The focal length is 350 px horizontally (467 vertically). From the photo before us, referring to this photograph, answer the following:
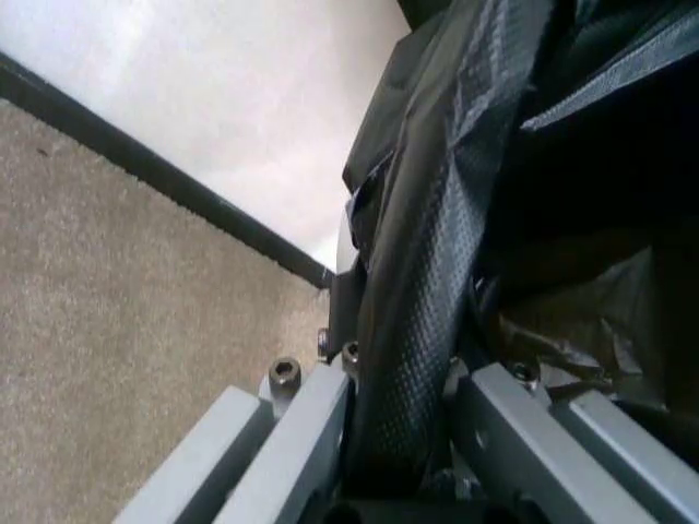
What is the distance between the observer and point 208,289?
557 millimetres

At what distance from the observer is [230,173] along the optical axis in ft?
1.690

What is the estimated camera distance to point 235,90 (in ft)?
1.351

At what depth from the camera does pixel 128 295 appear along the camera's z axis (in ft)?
1.510

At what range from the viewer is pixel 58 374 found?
1.262ft

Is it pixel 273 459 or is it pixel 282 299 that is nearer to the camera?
pixel 273 459

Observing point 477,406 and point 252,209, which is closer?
point 477,406

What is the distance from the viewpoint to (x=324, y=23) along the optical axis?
13.94 inches

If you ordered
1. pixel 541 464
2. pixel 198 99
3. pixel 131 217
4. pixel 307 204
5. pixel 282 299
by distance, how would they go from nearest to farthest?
pixel 541 464 → pixel 198 99 → pixel 131 217 → pixel 307 204 → pixel 282 299

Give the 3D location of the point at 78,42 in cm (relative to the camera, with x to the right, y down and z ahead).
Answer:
(-28.4, -17.6, 36.6)

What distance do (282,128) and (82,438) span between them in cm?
35.6

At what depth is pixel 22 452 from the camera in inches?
13.74

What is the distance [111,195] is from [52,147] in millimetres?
73

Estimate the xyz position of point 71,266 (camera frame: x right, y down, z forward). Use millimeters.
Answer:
(-330, 2, 416)

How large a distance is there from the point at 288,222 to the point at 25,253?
1.122ft

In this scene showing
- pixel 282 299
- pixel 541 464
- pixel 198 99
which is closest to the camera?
pixel 541 464

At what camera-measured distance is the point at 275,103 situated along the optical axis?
1.396 ft

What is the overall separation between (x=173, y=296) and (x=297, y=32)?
0.329 metres

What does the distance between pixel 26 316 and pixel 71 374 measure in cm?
6.5

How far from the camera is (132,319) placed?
457 millimetres

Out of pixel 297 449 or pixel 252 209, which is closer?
pixel 297 449

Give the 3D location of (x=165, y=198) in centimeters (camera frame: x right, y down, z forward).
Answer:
(-27.7, -7.5, 53.2)

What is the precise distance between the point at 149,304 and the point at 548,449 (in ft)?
1.696
